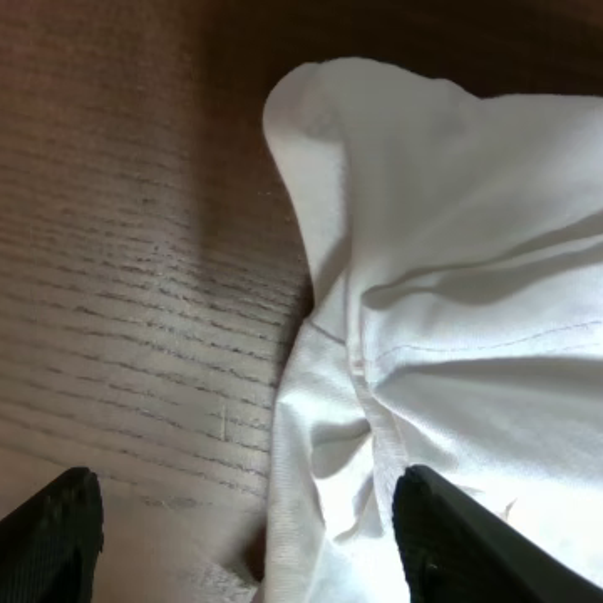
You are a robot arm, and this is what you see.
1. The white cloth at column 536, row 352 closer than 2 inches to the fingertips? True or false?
false
